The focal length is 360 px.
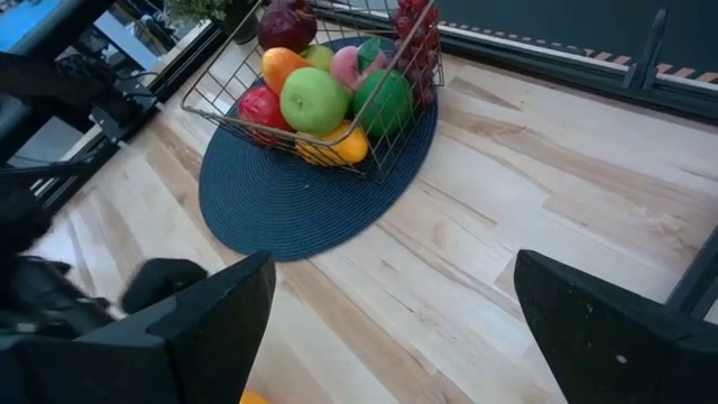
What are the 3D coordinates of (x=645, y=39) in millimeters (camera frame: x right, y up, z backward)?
(274, 162, -353)

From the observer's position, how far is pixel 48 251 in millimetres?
660

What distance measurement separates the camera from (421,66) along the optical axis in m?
0.409

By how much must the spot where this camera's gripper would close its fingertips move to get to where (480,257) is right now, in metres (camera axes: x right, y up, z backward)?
(0.097, -0.028, -0.226)

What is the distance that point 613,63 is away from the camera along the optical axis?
14.02 inches

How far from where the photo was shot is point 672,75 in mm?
326

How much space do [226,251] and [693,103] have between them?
20.06 inches

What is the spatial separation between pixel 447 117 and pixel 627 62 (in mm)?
179

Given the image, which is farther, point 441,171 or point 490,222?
point 441,171

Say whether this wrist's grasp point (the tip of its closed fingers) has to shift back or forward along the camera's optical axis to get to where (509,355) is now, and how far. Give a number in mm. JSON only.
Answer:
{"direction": "forward", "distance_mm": 179}

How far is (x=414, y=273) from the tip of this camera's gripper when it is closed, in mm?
252

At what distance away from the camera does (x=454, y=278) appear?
335 millimetres

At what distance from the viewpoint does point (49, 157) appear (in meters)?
0.925

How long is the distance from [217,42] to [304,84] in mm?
546

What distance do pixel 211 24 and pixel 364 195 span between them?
0.657 meters

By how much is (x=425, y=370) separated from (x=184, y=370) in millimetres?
280

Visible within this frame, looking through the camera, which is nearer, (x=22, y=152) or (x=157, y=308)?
(x=157, y=308)

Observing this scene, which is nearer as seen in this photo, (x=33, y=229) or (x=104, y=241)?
(x=33, y=229)

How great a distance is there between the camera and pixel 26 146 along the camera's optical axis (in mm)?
1011

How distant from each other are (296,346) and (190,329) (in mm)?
327

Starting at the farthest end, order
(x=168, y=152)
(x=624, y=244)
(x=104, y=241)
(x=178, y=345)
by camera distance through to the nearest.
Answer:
1. (x=168, y=152)
2. (x=104, y=241)
3. (x=624, y=244)
4. (x=178, y=345)

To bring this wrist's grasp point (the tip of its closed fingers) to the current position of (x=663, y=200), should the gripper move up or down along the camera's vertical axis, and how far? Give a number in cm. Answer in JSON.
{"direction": "up", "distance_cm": 2.4}

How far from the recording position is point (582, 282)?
8.2 cm

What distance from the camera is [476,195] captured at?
36.7 centimetres

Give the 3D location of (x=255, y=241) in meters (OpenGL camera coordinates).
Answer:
(-0.135, -0.044, -0.458)

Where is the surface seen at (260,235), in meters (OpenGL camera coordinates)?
(-0.129, -0.036, -0.460)

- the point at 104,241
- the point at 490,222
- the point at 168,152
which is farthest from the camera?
the point at 168,152
